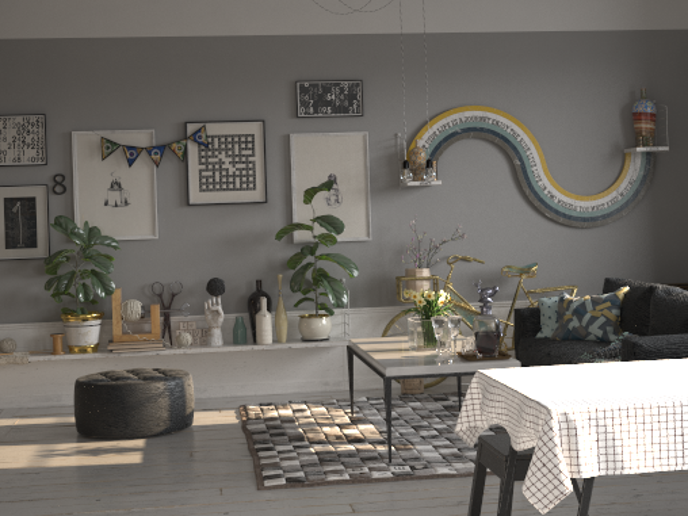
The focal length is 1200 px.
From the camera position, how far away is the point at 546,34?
899 cm

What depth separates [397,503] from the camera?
5.44m

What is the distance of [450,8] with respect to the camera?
889cm

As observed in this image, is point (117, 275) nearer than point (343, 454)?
No

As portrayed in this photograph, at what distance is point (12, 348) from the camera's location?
841 cm

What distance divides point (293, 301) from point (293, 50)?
1.84 metres

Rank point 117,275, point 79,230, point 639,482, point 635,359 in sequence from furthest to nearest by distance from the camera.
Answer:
point 117,275, point 79,230, point 635,359, point 639,482

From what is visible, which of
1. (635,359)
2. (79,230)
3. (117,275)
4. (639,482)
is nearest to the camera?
(639,482)

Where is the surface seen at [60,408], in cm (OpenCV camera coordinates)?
(-199, 105, 849)

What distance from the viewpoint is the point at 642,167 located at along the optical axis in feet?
29.8

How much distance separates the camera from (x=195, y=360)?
8.74 metres

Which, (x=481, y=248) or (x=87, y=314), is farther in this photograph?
(x=481, y=248)

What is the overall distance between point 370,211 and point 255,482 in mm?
3281

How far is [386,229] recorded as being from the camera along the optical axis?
8883 mm

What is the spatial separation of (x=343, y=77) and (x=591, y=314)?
8.33ft

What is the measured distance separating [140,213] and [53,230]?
62 centimetres

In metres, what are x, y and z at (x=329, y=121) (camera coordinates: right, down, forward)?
(-0.11, -1.01, 8.80)

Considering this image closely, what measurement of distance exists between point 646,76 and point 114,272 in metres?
4.27

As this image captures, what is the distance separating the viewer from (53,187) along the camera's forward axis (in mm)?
8550

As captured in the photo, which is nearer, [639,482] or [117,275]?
[639,482]

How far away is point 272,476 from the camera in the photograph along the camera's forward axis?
5972 millimetres

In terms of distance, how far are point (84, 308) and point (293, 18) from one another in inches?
101

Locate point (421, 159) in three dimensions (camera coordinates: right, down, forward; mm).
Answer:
(570, -725, 8740)
